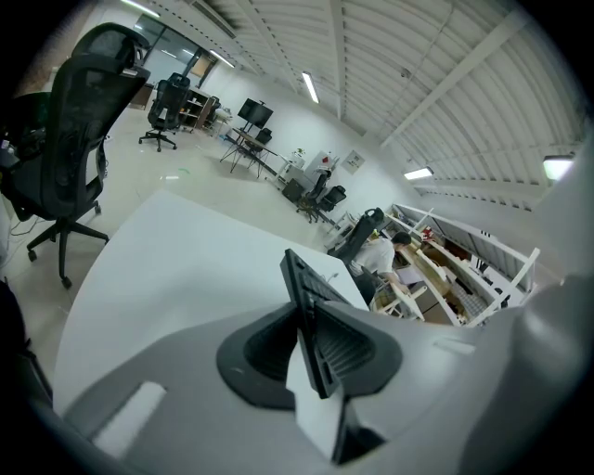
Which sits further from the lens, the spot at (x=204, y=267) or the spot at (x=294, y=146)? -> the spot at (x=294, y=146)
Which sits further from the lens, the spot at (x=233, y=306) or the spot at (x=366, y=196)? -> the spot at (x=366, y=196)
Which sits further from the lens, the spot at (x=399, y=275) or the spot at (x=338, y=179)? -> the spot at (x=338, y=179)
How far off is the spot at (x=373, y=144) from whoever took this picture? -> 3.27 metres
